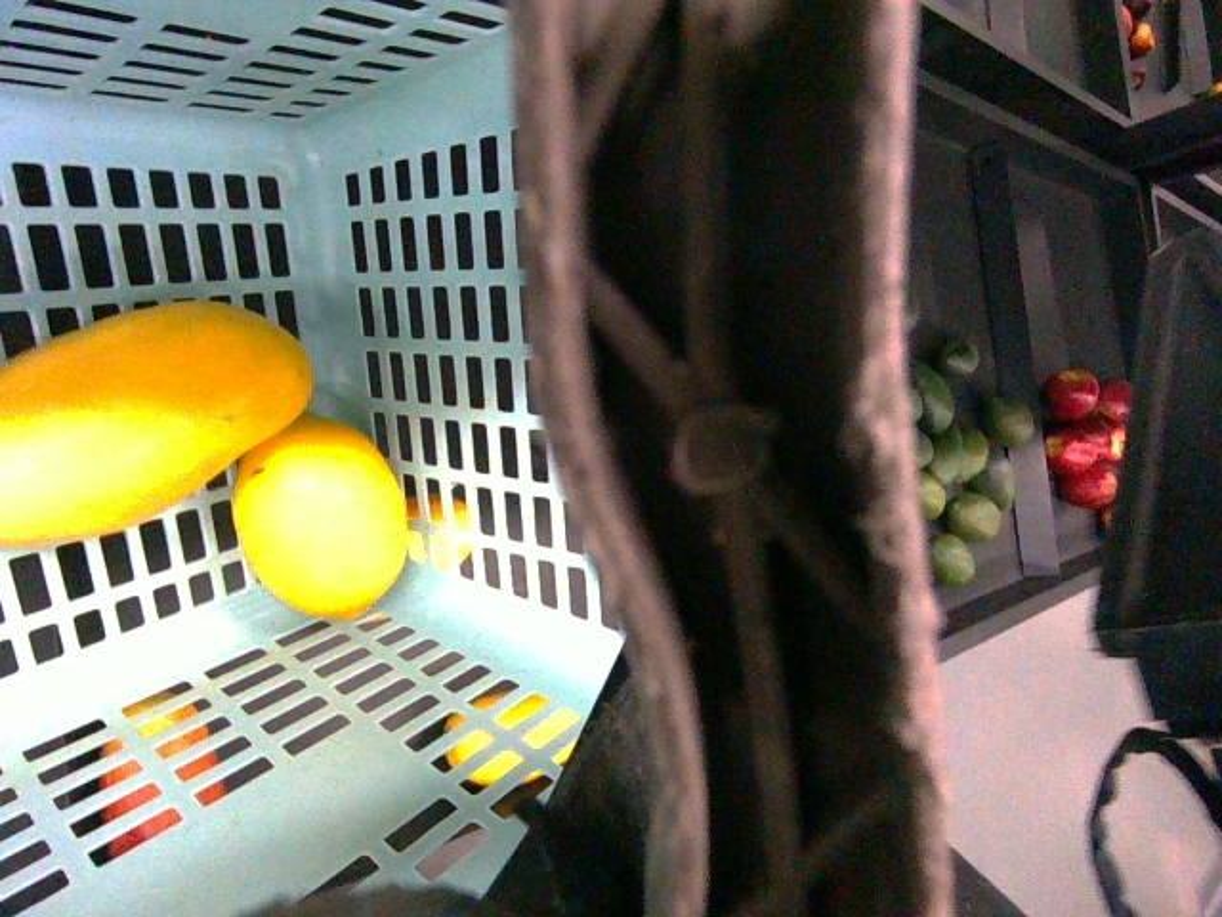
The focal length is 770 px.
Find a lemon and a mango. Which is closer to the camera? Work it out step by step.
Lemon: pixel (323, 516), depth: about 29.8 cm
Mango: pixel (136, 419), depth: about 23.7 cm
Comparison: 23.7 < 29.8
Closer to the camera: mango
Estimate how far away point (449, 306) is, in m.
0.302
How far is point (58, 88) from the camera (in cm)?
24.5
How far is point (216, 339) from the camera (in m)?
0.252
